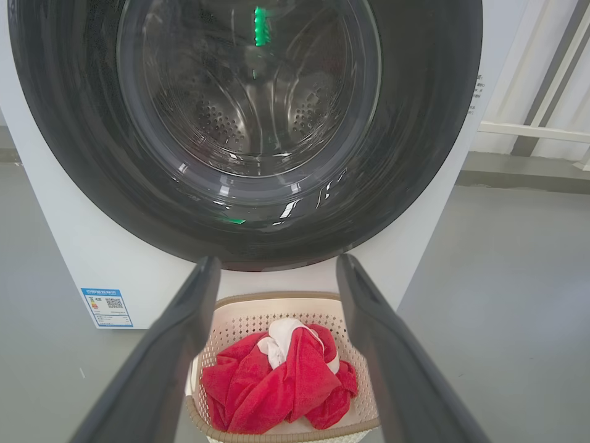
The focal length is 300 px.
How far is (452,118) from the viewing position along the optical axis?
0.367 meters

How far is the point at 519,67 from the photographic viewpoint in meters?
1.239

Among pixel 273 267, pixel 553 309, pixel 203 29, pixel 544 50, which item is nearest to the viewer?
pixel 203 29

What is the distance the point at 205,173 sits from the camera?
42.7 centimetres

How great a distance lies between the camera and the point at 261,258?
18.31 inches

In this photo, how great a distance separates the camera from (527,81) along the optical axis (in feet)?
4.163

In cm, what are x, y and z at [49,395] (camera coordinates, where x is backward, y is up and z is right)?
(-45.6, -29.7, -41.8)

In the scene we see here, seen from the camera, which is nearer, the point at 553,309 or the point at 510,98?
the point at 553,309

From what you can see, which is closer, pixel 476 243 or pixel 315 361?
pixel 315 361

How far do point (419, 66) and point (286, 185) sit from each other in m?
0.225

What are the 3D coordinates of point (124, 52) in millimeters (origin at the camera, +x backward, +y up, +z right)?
(-311, 181, -182)

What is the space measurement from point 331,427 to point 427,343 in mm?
327

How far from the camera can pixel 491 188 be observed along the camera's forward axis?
1.441 m

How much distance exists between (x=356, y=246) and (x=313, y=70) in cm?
25.7

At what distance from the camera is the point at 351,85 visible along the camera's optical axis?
0.385 metres

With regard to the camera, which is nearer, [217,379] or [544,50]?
[217,379]

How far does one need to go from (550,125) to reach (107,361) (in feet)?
6.087

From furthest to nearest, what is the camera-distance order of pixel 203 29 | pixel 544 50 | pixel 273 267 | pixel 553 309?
pixel 544 50
pixel 553 309
pixel 273 267
pixel 203 29

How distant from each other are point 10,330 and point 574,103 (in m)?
2.067

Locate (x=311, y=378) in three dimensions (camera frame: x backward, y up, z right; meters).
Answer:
(-0.448, -0.241, 0.027)

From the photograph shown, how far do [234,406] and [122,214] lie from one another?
0.339 m

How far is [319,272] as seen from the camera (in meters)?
0.535

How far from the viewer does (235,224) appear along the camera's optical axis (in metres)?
0.444
